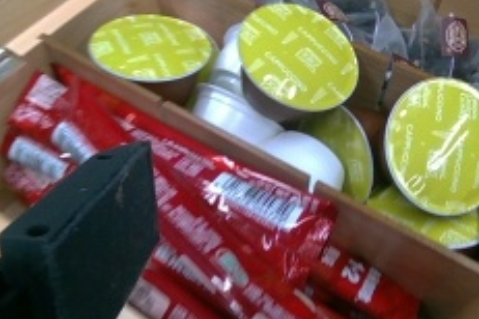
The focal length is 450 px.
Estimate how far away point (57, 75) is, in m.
0.211
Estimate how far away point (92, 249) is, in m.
0.071
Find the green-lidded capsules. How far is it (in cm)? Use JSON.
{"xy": [446, 146], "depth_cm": 17.5}
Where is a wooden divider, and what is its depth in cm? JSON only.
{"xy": [378, 226], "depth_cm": 15.9}
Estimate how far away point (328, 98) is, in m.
0.184
